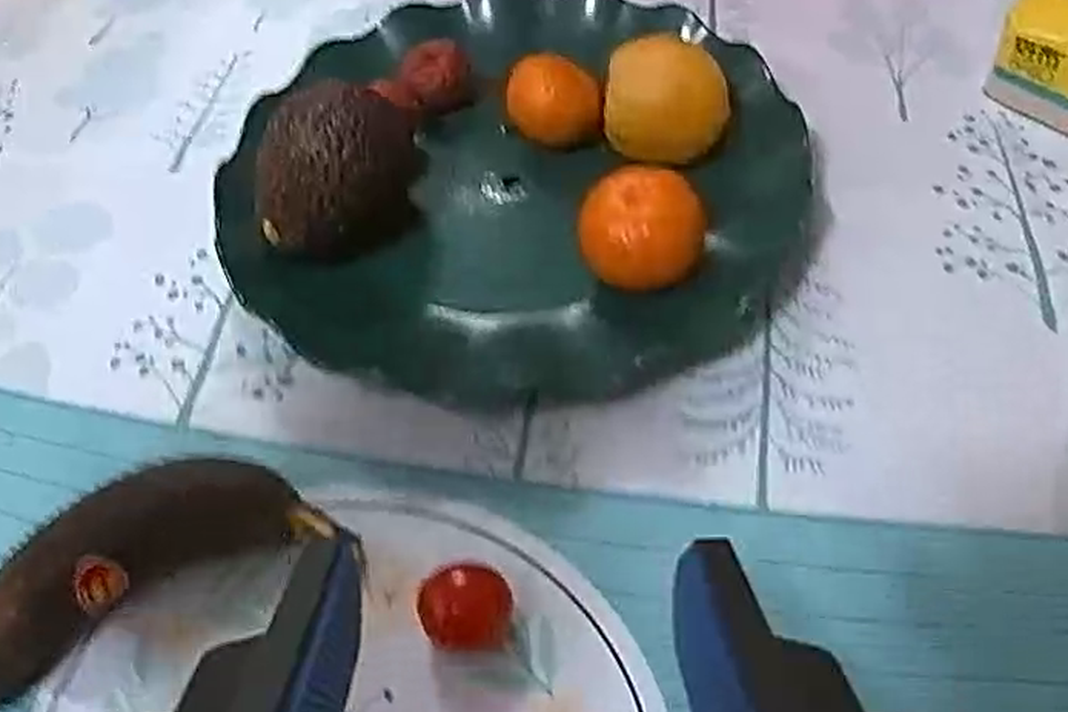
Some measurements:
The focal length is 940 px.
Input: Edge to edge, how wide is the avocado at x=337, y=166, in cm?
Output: 5.8
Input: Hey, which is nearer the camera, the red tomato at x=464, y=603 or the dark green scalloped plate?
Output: red tomato
